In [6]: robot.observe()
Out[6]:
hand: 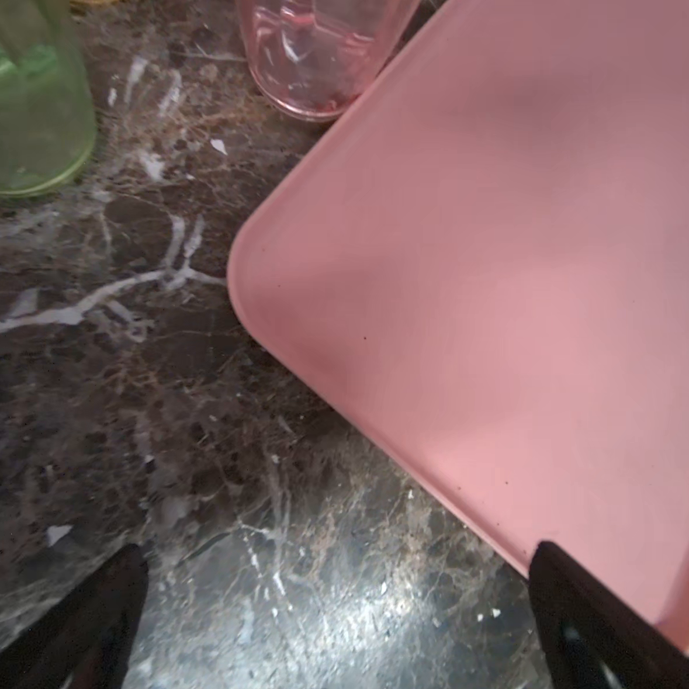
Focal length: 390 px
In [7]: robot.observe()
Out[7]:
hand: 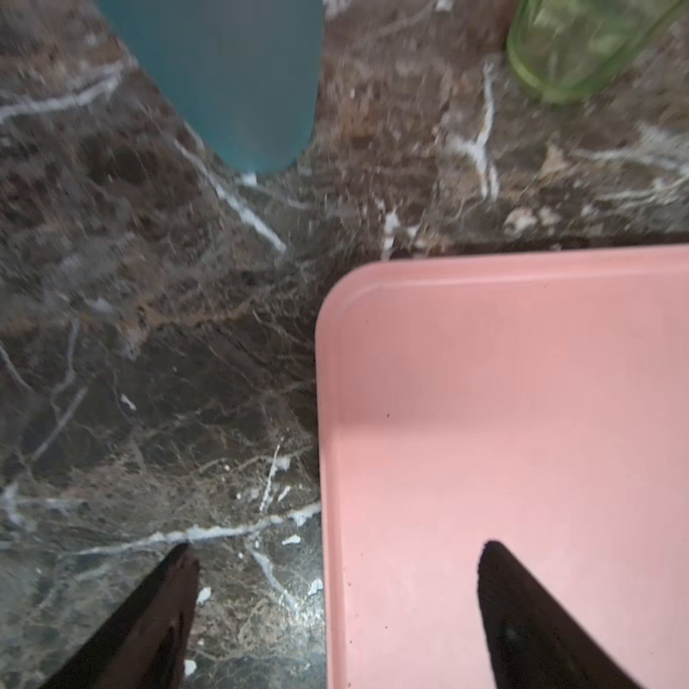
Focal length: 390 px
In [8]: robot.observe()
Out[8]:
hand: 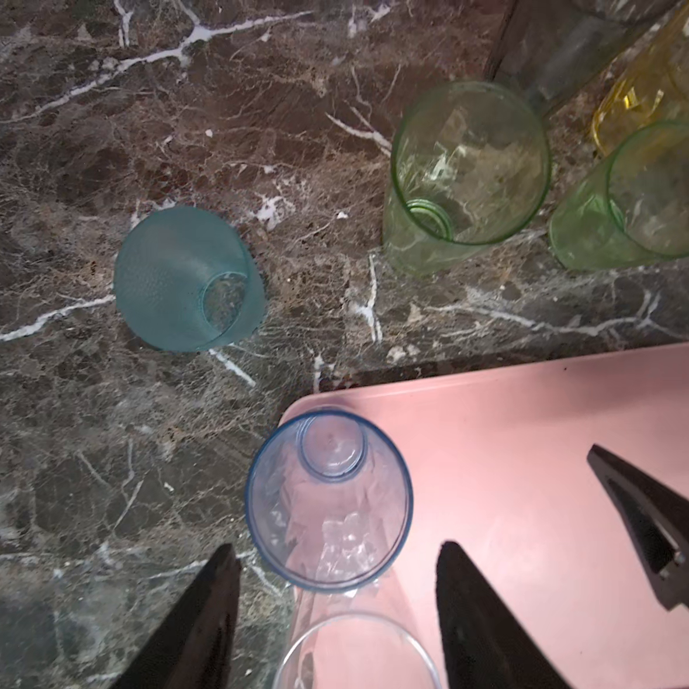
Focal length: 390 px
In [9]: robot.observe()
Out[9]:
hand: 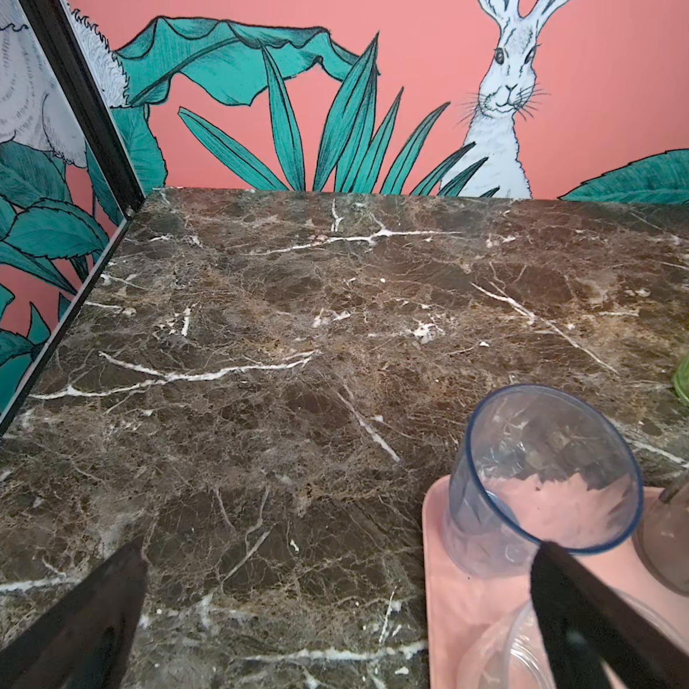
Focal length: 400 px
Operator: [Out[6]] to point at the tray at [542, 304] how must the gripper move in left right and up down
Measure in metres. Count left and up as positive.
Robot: (-0.112, +0.011)
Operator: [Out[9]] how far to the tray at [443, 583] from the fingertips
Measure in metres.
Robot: 0.241
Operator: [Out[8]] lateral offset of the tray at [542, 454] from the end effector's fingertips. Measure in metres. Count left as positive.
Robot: -0.180
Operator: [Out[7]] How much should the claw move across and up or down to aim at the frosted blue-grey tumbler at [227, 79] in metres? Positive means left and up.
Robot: (+0.034, +0.101)
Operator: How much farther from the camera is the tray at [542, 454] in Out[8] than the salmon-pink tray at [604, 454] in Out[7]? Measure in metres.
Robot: 0.142
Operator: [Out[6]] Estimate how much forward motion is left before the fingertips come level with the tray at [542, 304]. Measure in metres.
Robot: 0.128
